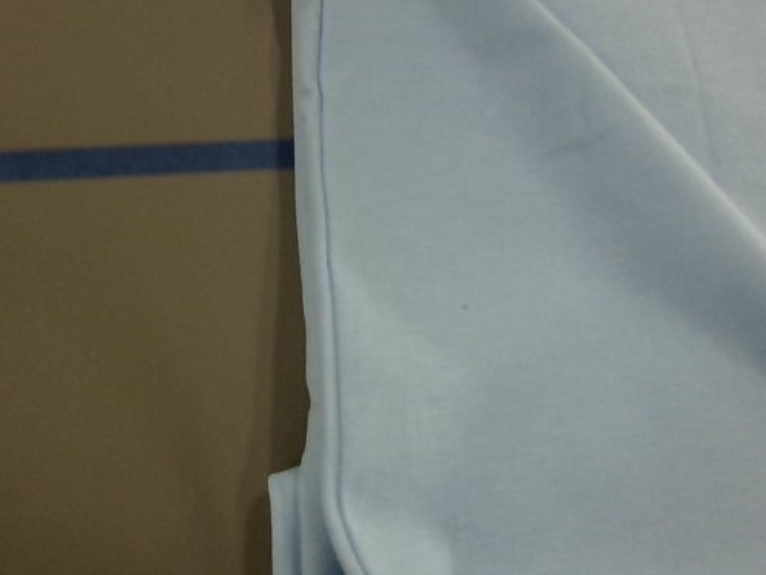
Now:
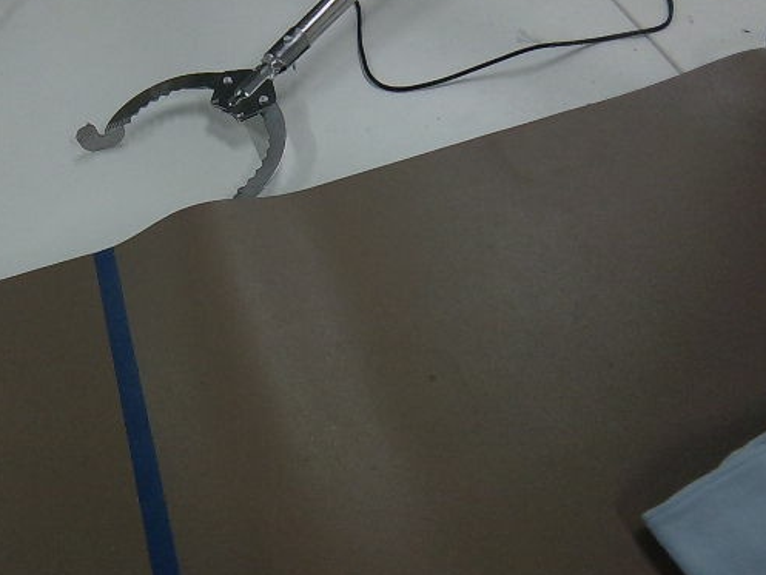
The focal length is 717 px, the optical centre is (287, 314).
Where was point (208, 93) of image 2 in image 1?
out of view
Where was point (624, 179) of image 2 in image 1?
out of view
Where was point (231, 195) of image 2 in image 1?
out of view
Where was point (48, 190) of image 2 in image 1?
out of view
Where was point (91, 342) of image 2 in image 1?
out of view
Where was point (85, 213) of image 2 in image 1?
out of view
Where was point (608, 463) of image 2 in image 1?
out of view
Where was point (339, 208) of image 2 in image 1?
out of view
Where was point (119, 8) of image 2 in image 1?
out of view
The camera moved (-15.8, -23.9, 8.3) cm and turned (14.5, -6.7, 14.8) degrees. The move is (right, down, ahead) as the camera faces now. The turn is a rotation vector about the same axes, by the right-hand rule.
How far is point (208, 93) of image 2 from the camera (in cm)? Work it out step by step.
Same point in image 1: out of view, so can't triangulate
Depth by eye ≈ 55.2 cm
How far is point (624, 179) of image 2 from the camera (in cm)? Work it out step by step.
Same point in image 1: out of view, so can't triangulate
Depth by eye ≈ 33.6 cm
